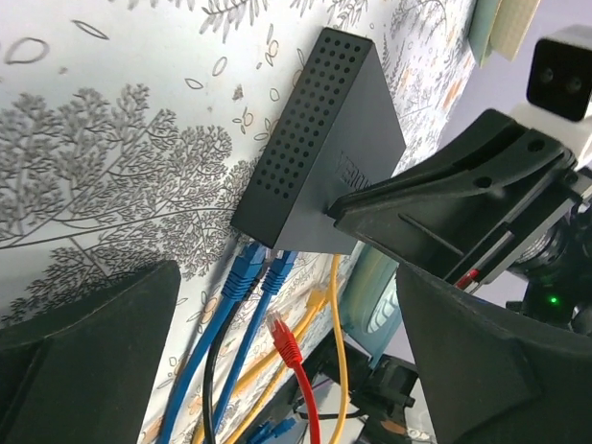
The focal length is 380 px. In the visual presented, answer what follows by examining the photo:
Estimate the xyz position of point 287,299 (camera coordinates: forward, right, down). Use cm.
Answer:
(30.3, -0.7, 6.3)

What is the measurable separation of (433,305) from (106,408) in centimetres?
9.1

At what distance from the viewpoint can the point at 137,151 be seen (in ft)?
0.36

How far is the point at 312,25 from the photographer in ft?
0.53

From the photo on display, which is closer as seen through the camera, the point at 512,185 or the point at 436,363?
the point at 436,363

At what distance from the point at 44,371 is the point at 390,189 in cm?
17.8

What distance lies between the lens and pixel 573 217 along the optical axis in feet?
0.81

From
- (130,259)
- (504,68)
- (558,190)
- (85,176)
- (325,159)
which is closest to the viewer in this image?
(85,176)

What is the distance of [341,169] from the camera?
0.20 meters

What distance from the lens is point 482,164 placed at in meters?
0.21

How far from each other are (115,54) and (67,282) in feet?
0.22

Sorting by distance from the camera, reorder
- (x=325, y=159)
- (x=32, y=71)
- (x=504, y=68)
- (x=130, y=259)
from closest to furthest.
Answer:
1. (x=32, y=71)
2. (x=130, y=259)
3. (x=325, y=159)
4. (x=504, y=68)

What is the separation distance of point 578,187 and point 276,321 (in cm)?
19.4

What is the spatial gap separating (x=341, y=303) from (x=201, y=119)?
403 millimetres

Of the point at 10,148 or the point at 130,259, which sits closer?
the point at 10,148

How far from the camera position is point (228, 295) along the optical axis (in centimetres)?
18.1

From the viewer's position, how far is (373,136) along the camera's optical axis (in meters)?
0.22

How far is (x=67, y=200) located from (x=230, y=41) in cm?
7.1

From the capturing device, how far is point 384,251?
214mm

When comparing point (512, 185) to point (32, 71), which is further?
point (512, 185)

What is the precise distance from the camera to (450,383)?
0.10 m

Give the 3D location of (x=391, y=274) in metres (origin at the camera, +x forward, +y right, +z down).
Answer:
(0.453, 0.115, 0.063)

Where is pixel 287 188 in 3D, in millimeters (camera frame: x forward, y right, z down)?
(167, -4, -15)
